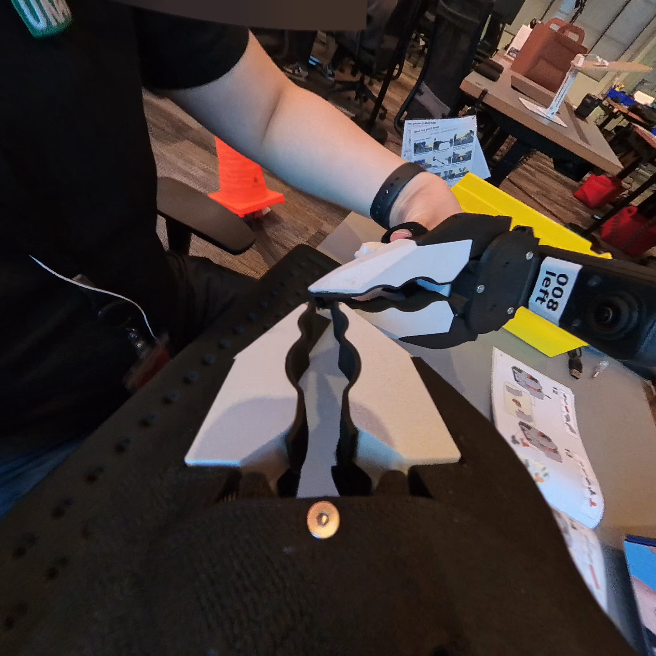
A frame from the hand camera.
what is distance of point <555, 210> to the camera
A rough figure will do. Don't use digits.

two hundred ninety-eight centimetres

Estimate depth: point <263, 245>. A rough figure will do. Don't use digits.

one hundred thirty-eight centimetres

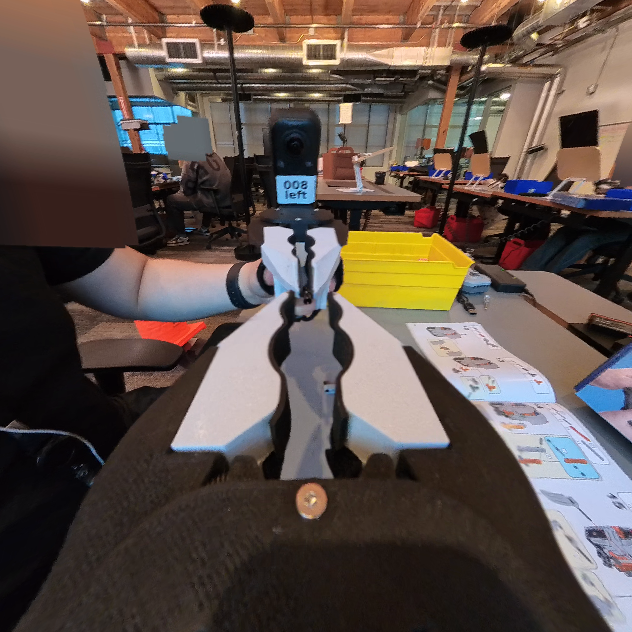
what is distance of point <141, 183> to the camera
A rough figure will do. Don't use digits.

two hundred nine centimetres

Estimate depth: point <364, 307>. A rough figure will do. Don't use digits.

fifty-two centimetres

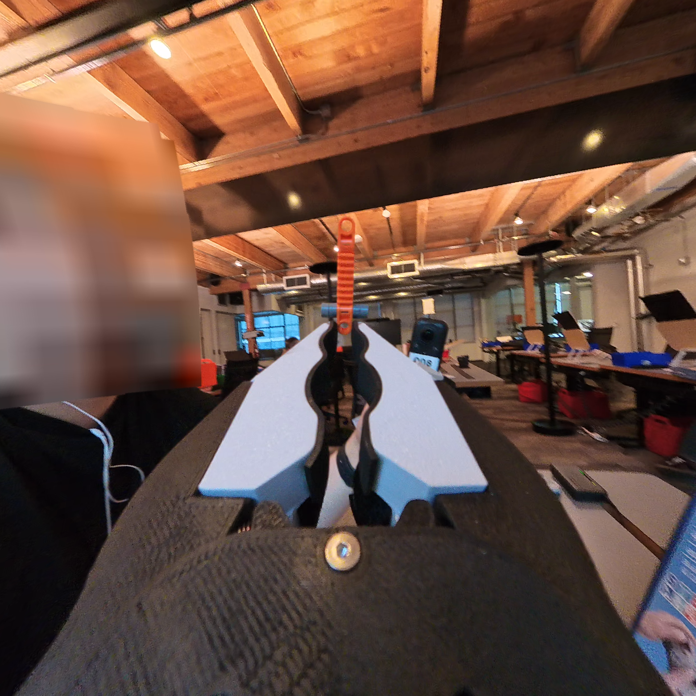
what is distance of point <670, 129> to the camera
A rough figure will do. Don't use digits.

two hundred thirty-three centimetres

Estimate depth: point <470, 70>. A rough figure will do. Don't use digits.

two hundred sixty-two centimetres

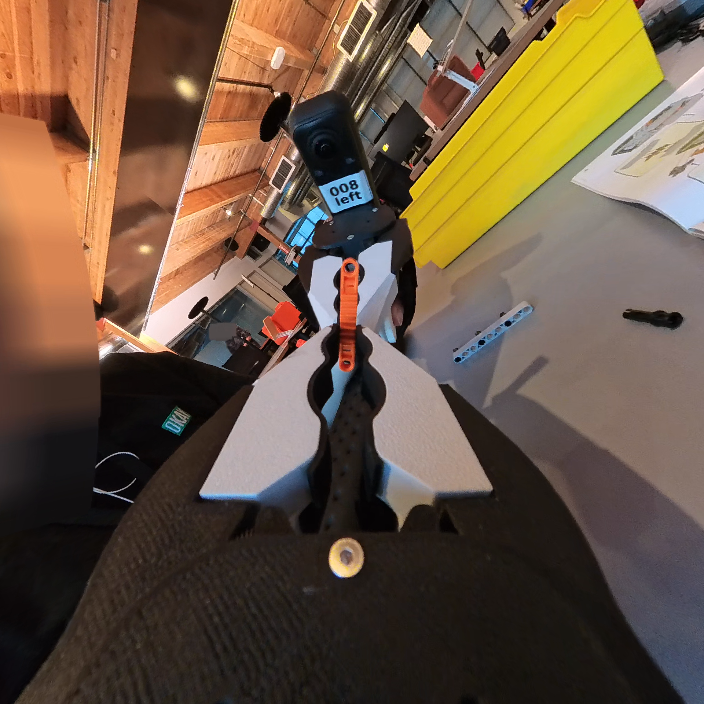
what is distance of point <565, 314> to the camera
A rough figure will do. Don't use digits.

nineteen centimetres

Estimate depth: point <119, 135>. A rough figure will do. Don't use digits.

two hundred seventy centimetres

